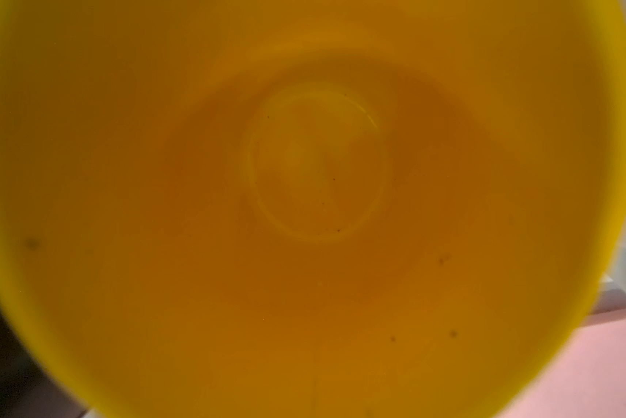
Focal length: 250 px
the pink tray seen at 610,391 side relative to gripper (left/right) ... right
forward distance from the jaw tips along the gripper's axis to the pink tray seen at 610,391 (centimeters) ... 3.4
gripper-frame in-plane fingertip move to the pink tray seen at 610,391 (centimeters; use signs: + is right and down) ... 18.7, 8.6
